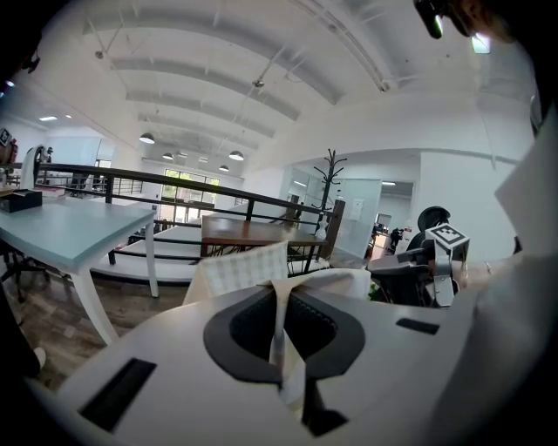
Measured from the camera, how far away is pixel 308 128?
3.197 metres

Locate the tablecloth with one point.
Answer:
[240,269]

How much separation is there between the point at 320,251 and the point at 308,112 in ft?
11.177

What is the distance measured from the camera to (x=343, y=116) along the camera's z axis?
7.581 feet

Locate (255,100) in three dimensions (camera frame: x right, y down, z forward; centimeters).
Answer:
(-62.3, -311.7, 265.0)

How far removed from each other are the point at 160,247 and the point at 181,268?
0.314 metres

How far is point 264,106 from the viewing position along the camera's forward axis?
285.2 centimetres

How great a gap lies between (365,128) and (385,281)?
3.010m

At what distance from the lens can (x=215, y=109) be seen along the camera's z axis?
3.028 m

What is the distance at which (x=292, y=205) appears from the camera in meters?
1.609

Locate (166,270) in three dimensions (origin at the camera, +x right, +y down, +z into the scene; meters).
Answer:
(-1.157, 0.502, 1.058)

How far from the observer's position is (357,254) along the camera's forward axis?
11.872 ft

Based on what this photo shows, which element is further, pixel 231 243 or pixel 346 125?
pixel 346 125

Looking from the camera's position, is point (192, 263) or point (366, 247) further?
point (366, 247)

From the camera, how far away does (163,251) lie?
108.8 centimetres

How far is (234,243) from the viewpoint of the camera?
67.1cm

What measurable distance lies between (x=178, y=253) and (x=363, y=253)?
427.3cm

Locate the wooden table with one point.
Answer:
(248,233)

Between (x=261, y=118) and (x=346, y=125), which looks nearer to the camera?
(x=346, y=125)
